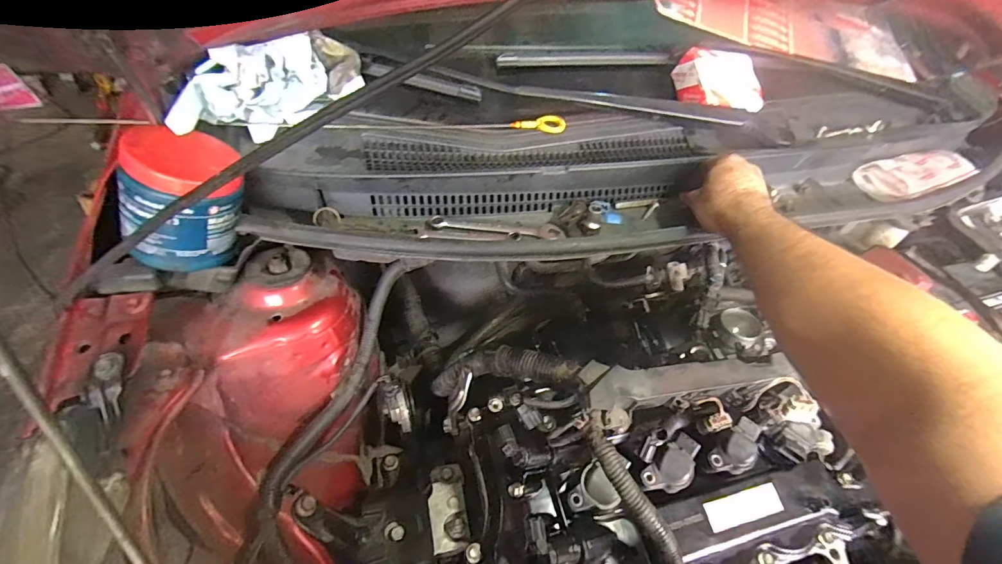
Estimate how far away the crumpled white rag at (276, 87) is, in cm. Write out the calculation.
Edge pixels: (165, 115), (365, 82)
Physical size ≈ 21.9 cm
Size in pixels = √((365 − 165)² + (115 − 82)²) = 203 px
Focal length ≈ 430 px
Depth = focal length × physical size / size in pixels = 430 × 21.9 / 203 = 46.4 cm
